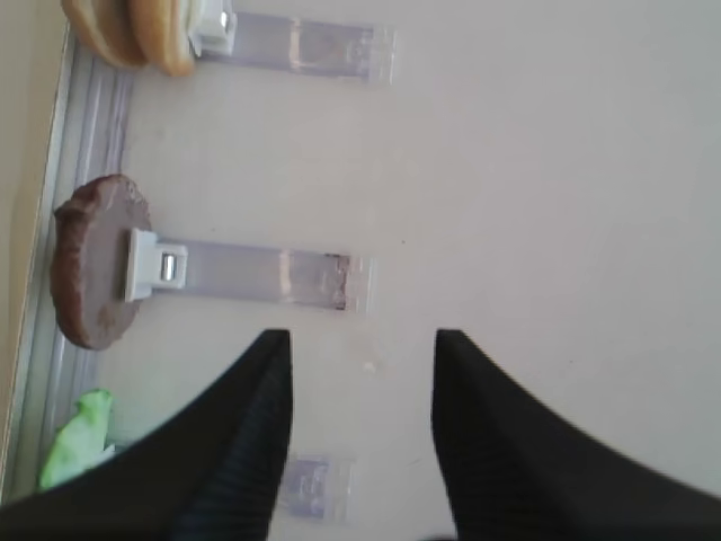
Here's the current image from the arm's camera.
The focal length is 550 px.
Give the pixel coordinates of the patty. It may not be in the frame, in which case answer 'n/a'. (96, 262)
